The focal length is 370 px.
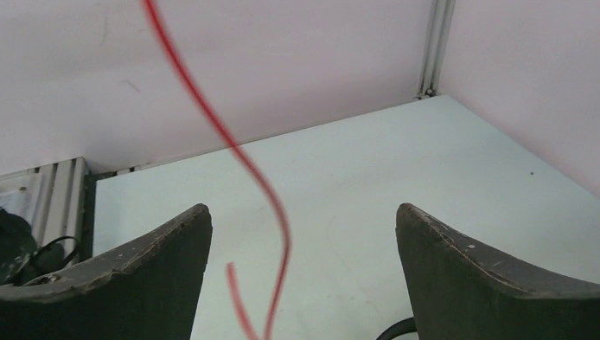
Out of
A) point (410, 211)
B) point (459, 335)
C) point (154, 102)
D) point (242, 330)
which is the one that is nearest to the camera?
point (459, 335)

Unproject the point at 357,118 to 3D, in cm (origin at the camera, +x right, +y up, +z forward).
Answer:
(11.4, 10.3, 73.6)

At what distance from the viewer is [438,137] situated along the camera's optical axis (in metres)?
0.68

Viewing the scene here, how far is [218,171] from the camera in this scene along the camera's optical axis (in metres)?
0.63

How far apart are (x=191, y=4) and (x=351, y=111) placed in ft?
1.29

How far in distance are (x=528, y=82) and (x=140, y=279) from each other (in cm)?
69.5

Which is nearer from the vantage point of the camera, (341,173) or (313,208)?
(313,208)

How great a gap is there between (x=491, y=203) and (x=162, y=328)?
54.5 cm

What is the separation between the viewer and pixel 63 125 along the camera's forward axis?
24.69 inches

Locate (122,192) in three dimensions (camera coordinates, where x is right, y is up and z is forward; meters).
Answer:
(-0.285, -0.036, 0.597)

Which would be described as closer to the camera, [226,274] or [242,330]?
[242,330]

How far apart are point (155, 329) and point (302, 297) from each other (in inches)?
14.30

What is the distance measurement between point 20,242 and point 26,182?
310 millimetres

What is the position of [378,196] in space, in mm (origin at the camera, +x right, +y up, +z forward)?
(119, -41, 566)

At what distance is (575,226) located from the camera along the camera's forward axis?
505mm

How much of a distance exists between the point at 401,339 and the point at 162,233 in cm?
36.2

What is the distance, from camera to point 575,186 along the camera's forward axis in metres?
0.56

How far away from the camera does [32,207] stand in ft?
1.87

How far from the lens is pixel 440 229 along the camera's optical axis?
109 millimetres

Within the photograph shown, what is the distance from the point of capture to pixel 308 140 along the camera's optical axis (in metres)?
0.69

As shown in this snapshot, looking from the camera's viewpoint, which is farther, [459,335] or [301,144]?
[301,144]

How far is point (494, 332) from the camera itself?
0.237 ft

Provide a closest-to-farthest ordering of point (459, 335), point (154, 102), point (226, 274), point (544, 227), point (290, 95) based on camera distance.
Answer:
1. point (459, 335)
2. point (226, 274)
3. point (544, 227)
4. point (154, 102)
5. point (290, 95)
